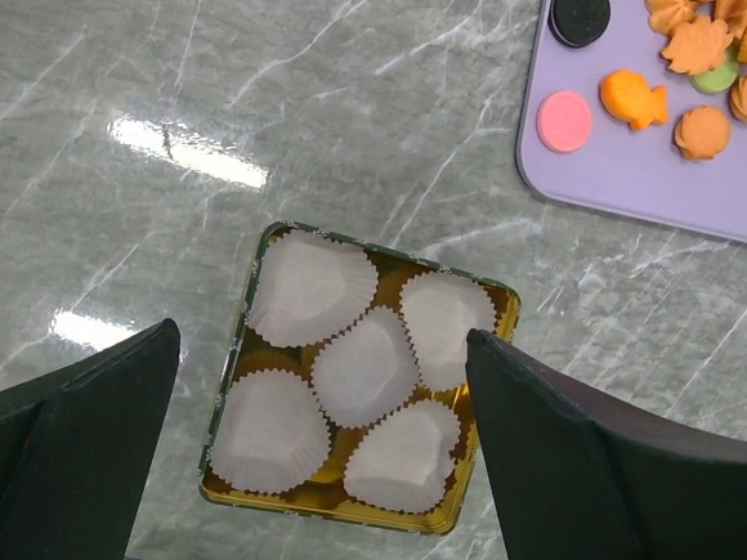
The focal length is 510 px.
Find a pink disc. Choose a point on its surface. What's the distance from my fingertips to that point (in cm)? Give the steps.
Where the fingertips would meet: at (320, 337), depth ≈ 14.9 cm
Pink disc: at (564, 113), depth ≈ 37.0 cm
Ahead = object depth − fingertip depth = 37.0 − 14.9 = 22.1 cm
Right of the fingertips ≈ 17.1 cm
Down from the fingertips ≈ -13.8 cm
Distance = √(ahead² + right² + down²) = √(22.1² + 17.1² + (-13.8)²) = 31.2 cm
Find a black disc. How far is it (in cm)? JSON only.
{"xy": [581, 9], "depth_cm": 35.9}
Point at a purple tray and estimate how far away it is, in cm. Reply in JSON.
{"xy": [633, 174], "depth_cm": 39.3}
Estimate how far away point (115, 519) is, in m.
0.109
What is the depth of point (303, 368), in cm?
32.4
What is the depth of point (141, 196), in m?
0.319
